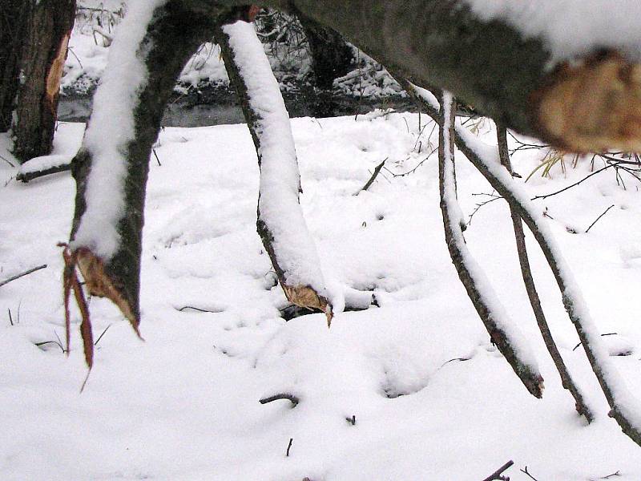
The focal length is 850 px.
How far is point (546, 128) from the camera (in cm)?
101.0
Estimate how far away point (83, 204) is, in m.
1.309
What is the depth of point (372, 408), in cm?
225.3
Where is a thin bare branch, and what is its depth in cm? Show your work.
Position in the image: (533, 289)
Endpoints: (497, 125), (588, 421)
Apparent size = √((588 − 497)² + (421 − 125)²) = 310 px
Real size ≈ 70.0 cm
Depth = focal length × real size ÷ apparent size = 850 × 70.0 ÷ 310 = 191.9 cm
